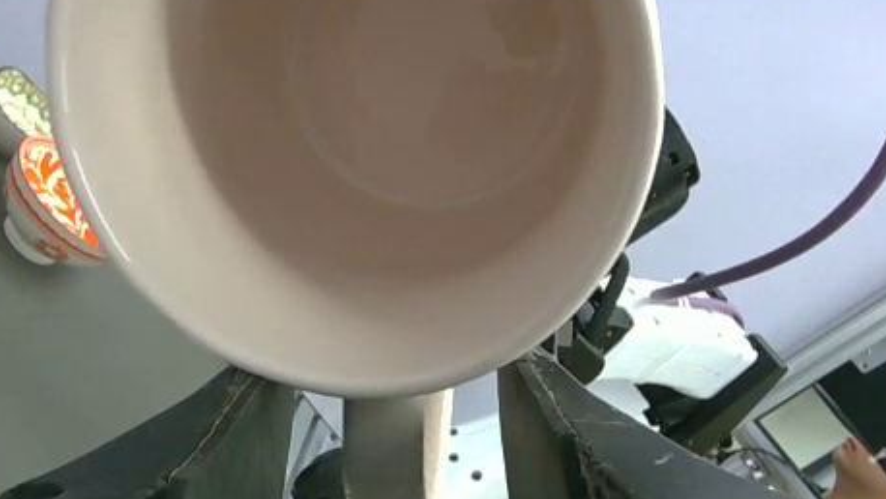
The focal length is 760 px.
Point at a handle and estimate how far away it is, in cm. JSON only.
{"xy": [397, 436], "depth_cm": 13.7}
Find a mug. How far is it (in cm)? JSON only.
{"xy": [358, 47], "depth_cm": 13.6}
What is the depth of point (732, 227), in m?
0.78
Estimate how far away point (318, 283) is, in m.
0.12
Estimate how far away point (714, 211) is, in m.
0.78
